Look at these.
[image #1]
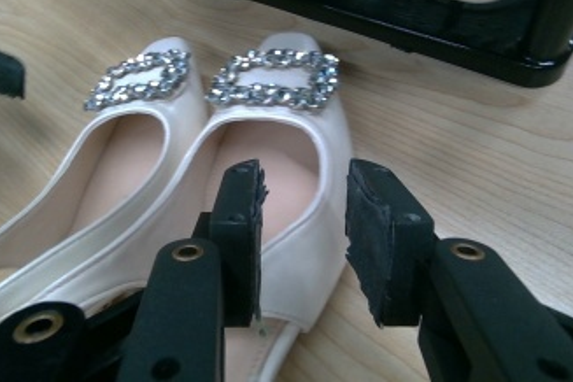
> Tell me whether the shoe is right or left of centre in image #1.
left
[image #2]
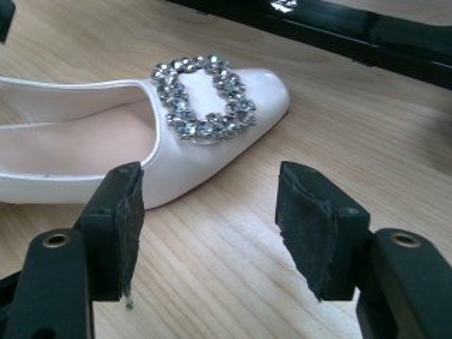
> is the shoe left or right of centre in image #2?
left
